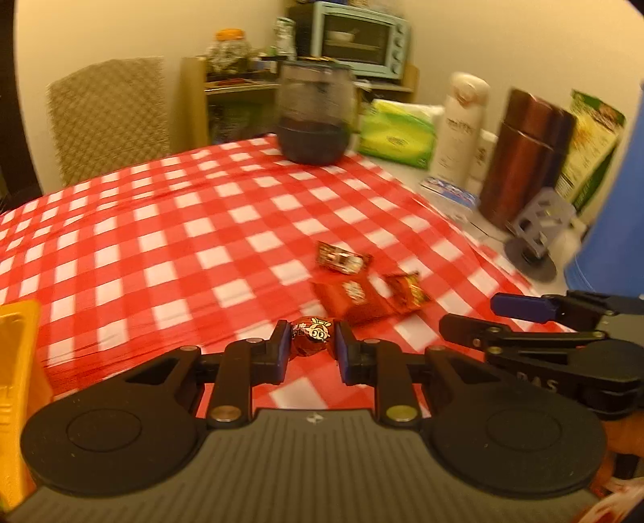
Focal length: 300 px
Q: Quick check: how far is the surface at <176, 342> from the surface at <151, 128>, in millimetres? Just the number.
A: 950
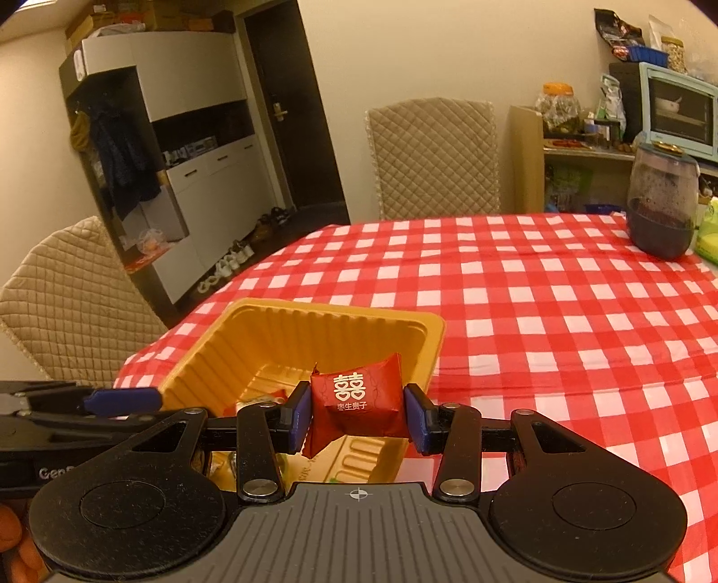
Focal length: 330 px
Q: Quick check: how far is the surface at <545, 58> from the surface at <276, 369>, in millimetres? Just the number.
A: 1372
